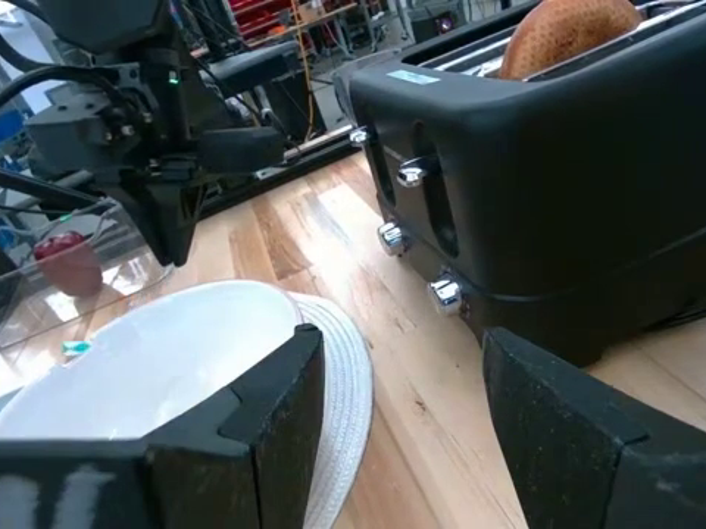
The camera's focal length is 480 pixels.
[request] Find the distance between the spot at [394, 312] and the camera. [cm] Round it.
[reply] about 39 centimeters
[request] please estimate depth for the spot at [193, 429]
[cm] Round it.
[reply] about 6 centimeters
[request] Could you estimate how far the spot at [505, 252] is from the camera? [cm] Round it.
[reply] about 24 centimeters
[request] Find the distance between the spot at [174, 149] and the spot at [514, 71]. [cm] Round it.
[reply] about 23 centimeters
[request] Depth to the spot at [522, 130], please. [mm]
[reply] about 210 millimeters
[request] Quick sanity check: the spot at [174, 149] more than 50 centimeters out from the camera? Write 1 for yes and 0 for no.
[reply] 0
